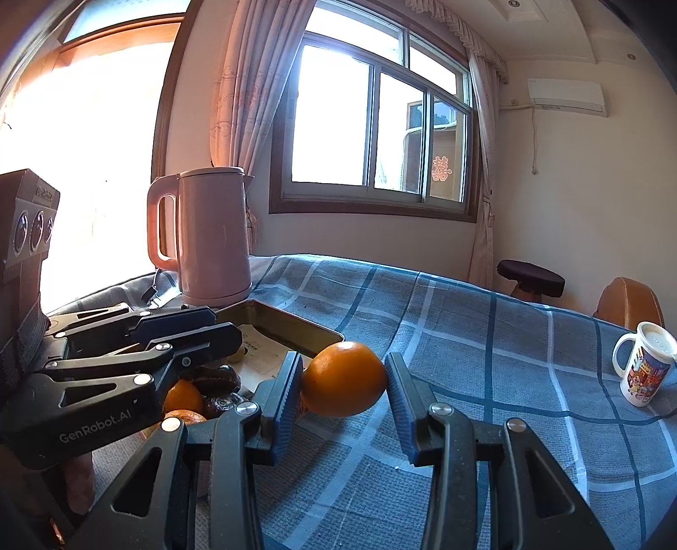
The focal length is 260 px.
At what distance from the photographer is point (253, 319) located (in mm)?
327

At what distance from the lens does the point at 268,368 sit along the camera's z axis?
0.860 ft

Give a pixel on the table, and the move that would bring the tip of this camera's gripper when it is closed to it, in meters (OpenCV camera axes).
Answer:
(529, 402), offset (0.205, 0.085, 0.082)

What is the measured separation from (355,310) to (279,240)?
2.991 ft

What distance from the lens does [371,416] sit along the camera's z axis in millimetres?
208

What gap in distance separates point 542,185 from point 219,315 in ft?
8.442

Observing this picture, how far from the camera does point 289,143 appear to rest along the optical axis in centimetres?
106.9

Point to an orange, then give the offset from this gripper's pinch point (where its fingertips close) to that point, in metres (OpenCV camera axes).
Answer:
(344, 380), offset (0.000, 0.000, -0.028)

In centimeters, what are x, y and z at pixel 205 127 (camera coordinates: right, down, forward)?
(-57.2, -68.6, 81.9)

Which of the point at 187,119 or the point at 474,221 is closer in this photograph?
the point at 187,119

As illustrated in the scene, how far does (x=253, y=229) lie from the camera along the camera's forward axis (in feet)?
3.300

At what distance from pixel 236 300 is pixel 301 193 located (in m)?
0.950

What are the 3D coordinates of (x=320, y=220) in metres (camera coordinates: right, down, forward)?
(-0.106, -0.360, 1.285)

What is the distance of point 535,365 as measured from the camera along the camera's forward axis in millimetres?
271

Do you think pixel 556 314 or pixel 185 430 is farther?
pixel 556 314

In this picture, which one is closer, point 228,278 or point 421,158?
point 228,278

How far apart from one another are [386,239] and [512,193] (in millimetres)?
1493

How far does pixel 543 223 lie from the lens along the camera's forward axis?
1738 millimetres

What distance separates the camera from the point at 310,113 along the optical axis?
1123 millimetres
